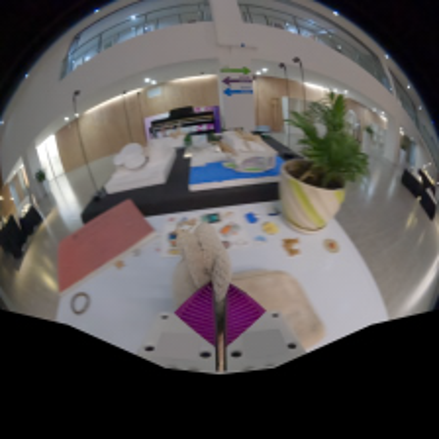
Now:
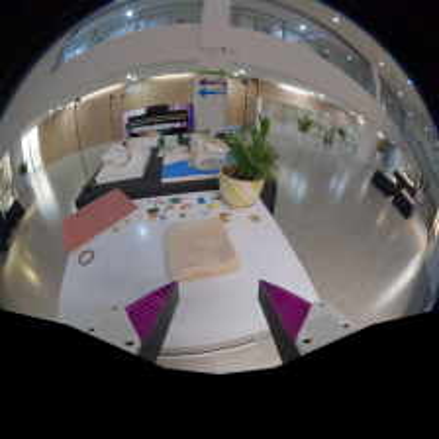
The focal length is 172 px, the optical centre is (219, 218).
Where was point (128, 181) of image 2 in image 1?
[145, 189]
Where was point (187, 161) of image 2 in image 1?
[223, 161]
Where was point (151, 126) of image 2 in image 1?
[176, 129]
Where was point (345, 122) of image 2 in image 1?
[370, 120]
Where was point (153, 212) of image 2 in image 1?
[178, 238]
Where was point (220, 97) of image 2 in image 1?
[247, 95]
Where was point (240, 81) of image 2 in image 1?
[263, 81]
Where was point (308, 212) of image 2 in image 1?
[351, 219]
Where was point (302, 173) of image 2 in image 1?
hidden
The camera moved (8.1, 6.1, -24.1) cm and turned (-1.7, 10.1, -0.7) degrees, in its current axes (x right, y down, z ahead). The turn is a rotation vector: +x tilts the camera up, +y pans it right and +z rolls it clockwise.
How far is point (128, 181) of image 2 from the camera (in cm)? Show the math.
Same point in image 1: (145, 189)
Lens distortion: too large to triangulate
Depth by eye ≈ 89.4 cm
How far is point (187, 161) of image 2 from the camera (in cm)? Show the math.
Same point in image 1: (223, 161)
Lens distortion: small
Without the rotation = (223, 161) rotated by (1.7, -10.1, 0.7) degrees = (193, 154)
Shift in y = 154 − 161 = -7 px, too small to triangulate
Depth by eye ≈ 102.1 cm
